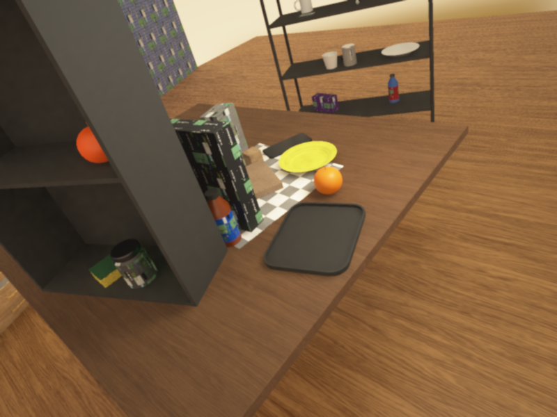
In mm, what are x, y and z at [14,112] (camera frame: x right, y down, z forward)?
(-572, -207, 827)

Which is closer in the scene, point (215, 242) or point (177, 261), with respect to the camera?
point (177, 261)

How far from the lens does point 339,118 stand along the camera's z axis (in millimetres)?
1341

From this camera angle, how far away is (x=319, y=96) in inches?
99.57

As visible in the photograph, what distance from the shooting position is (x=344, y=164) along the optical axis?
1088 millimetres

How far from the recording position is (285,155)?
46.40 inches

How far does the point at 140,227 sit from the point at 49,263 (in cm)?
25.6

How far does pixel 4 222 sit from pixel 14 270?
27.3cm

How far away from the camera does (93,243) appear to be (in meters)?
1.06

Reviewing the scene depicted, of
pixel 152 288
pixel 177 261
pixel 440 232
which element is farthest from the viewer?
pixel 440 232

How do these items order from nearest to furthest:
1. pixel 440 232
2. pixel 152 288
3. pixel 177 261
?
pixel 177 261, pixel 152 288, pixel 440 232

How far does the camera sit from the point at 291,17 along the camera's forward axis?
2260mm

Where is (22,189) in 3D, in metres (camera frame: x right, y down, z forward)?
(-0.610, -0.046, 0.911)

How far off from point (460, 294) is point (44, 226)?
1488mm

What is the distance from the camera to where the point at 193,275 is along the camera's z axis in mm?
779

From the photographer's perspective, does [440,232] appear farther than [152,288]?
Yes

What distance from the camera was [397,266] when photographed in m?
1.76

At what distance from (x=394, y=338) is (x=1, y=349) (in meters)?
1.95

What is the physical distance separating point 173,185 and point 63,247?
0.49 metres

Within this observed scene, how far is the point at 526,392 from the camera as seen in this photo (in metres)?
1.21

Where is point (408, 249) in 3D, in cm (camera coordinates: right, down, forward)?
(62.0, 19.5, 182.4)

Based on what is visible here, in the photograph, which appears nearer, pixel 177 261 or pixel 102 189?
pixel 177 261

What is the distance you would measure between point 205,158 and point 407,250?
127.6cm
